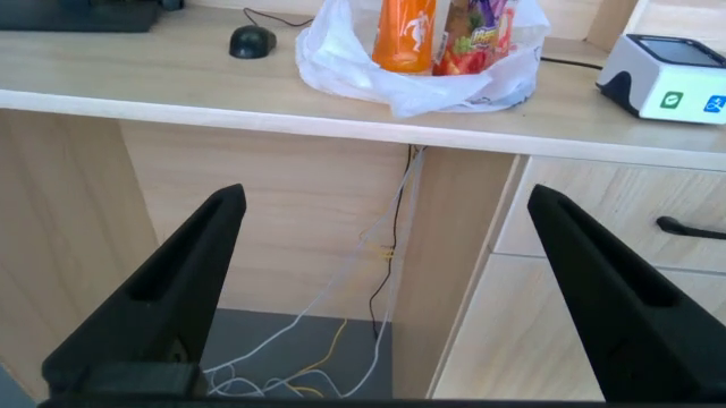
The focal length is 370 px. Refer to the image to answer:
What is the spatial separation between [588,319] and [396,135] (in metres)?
0.271

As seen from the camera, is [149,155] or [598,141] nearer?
[598,141]

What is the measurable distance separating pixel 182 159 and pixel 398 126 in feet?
2.386

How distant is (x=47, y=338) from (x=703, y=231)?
107.8 cm

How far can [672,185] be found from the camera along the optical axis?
0.379 m

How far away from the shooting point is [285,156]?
88.0cm

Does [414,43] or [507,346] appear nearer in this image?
[414,43]

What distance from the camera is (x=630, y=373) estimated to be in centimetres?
8.3

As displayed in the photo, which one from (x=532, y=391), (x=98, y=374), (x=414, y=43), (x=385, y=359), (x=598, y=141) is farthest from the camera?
(x=385, y=359)

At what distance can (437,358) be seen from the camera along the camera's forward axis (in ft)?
2.000

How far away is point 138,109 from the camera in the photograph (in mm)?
343

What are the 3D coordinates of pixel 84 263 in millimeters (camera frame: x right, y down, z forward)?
(-606, 111, 812)

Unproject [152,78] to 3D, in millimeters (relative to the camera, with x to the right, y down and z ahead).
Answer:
(-222, -142, 393)

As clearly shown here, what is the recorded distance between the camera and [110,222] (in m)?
0.874

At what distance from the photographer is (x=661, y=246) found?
0.433 metres

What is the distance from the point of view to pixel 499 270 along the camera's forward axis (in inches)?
18.07

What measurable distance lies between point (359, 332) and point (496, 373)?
635 mm

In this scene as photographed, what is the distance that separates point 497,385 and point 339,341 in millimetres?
627

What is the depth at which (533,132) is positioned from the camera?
0.357 m

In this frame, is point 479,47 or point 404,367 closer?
point 479,47

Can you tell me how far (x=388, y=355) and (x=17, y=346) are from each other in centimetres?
86.0

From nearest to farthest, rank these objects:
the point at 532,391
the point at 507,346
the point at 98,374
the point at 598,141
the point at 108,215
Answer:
the point at 98,374
the point at 598,141
the point at 507,346
the point at 532,391
the point at 108,215

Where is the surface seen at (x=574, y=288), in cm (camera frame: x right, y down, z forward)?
(6.1, 2.2, 10.6)
